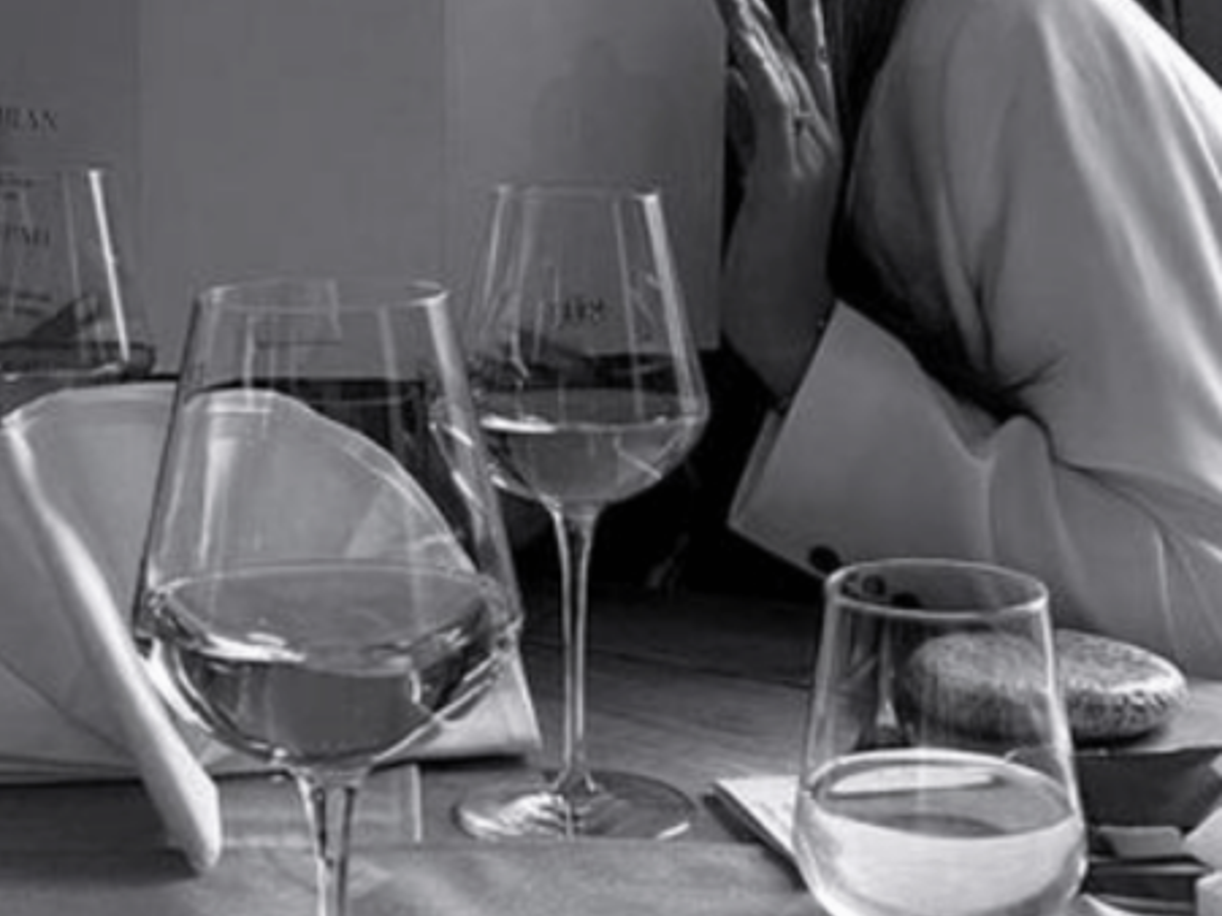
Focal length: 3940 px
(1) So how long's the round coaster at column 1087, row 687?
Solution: 0.094m
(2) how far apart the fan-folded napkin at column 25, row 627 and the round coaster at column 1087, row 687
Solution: 0.362m
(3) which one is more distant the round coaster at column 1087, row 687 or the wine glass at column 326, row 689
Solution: The round coaster
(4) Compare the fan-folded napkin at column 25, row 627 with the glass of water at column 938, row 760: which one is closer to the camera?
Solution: The glass of water
